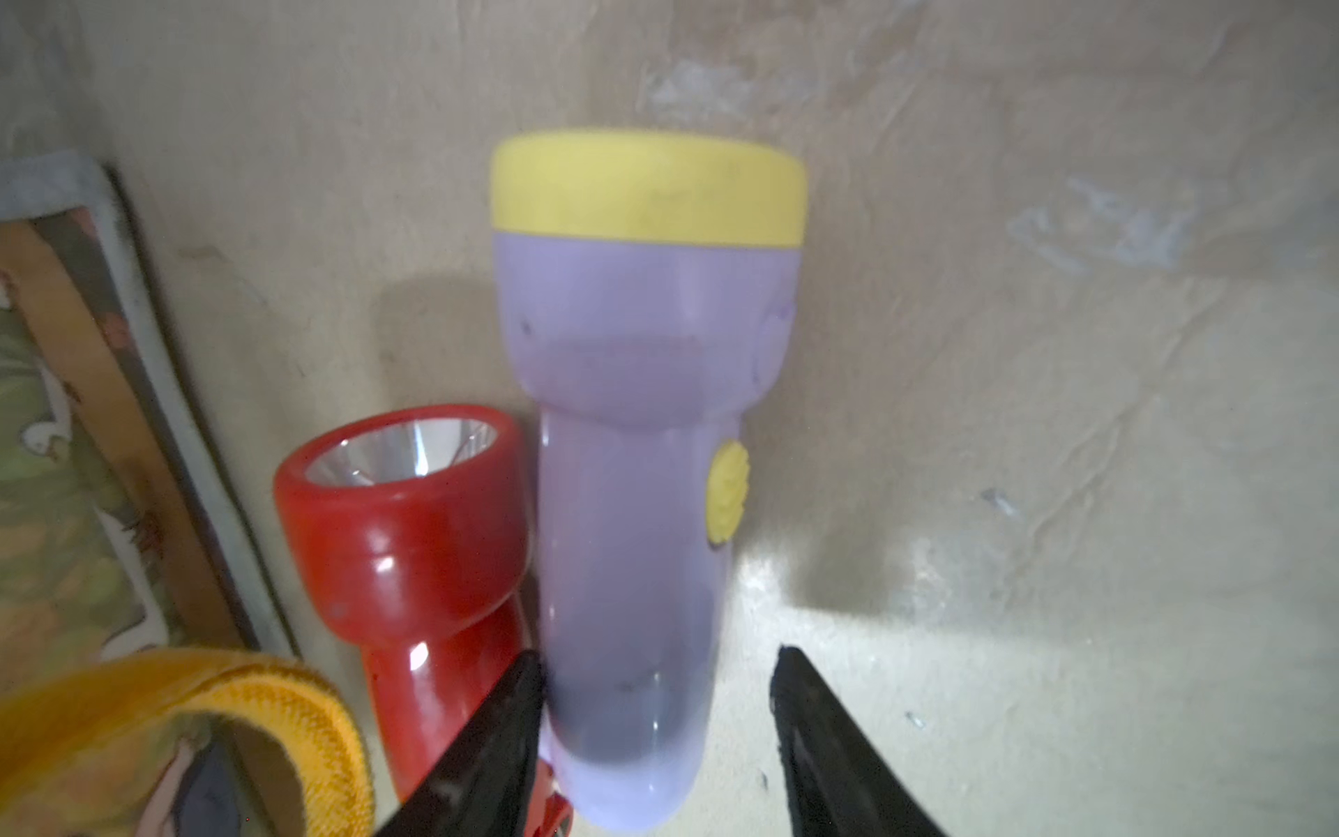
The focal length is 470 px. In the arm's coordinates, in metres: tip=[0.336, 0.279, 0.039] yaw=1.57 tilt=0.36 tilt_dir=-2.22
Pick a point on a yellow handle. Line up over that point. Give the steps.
Yellow handle: at (104, 710)
Spot straight below the gripper: (665, 684)
Error right in the picture: about -0.088 m
Error up in the picture: about 0.007 m, ignoring height (the point only appears below the landing spot because of the viewpoint)
Picture right, in the arm's axes = (cos(yaw), sin(yaw)) = (cos(1.57), sin(1.57)) = (0.001, 1.000)
Picture up, in the arm's axes = (-sin(yaw), cos(yaw)) = (-1.000, 0.001)
Move = error right * picture right + error up * picture up = -0.088 * (0.001, 1.000) + 0.007 * (-1.000, 0.001) = (-0.007, -0.088) m
Target = tip + move = (0.336, 0.279) + (-0.007, -0.088) = (0.329, 0.191) m
Distance to move = sqrt((-0.007)^2 + (-0.088)^2) = 0.088 m
Lined up to begin with (within 0.02 m)? 0.088 >= 0.02, so no
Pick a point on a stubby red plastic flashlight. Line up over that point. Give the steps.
Stubby red plastic flashlight: at (402, 501)
Spot straight below the gripper: (665, 684)
Error right in the picture: about -0.043 m
Error up in the picture: about 0.039 m
Picture right, in the arm's axes = (cos(yaw), sin(yaw)) = (cos(1.57), sin(1.57)) = (0.001, 1.000)
Picture up, in the arm's axes = (-sin(yaw), cos(yaw)) = (-1.000, 0.001)
Move = error right * picture right + error up * picture up = -0.043 * (0.001, 1.000) + 0.039 * (-1.000, 0.001) = (-0.039, -0.043) m
Target = tip + move = (0.336, 0.279) + (-0.039, -0.043) = (0.297, 0.236) m
Distance to move = sqrt((-0.039)^2 + (-0.043)^2) = 0.058 m
Lined up to begin with (within 0.02 m)? 0.058 >= 0.02, so no
